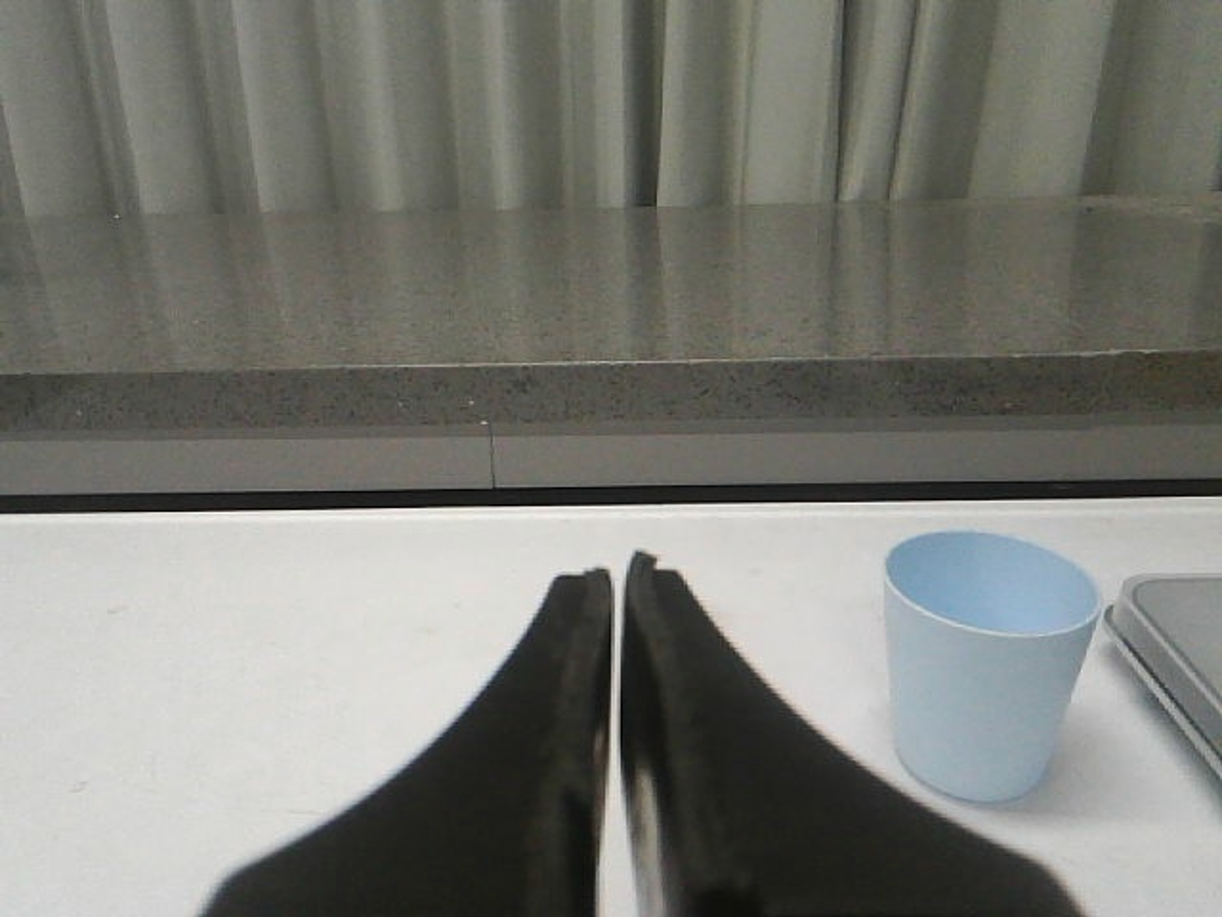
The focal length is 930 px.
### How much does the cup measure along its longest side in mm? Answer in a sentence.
It's 101 millimeters long.

